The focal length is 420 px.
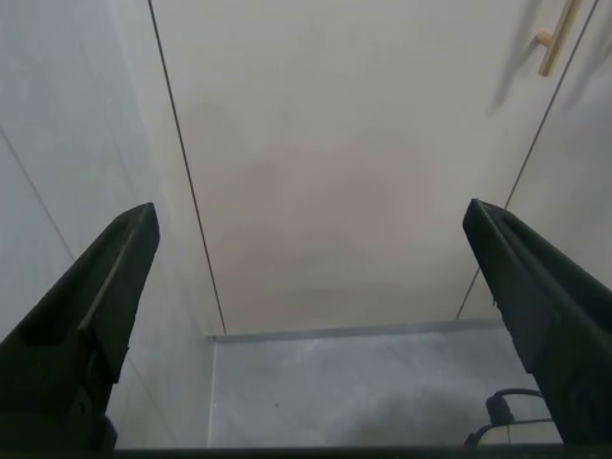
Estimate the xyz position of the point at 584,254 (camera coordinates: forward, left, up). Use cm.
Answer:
(69.9, -45.4, -4.1)

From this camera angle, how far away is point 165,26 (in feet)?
1.339

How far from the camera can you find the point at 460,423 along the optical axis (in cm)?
72.0

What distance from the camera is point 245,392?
727mm

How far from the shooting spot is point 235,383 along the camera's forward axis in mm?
736

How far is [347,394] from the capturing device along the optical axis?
0.739m

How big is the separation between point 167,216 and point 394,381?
50.0 centimetres

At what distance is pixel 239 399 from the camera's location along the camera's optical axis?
28.25 inches

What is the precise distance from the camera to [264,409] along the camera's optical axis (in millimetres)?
710

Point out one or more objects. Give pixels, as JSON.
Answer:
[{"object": "cabinet door", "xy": [348, 166]}]

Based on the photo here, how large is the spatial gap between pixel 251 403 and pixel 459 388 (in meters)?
0.373

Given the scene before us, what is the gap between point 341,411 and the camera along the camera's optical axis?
71.9 cm

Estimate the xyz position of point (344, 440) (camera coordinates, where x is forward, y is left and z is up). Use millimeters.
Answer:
(699, -65, -356)
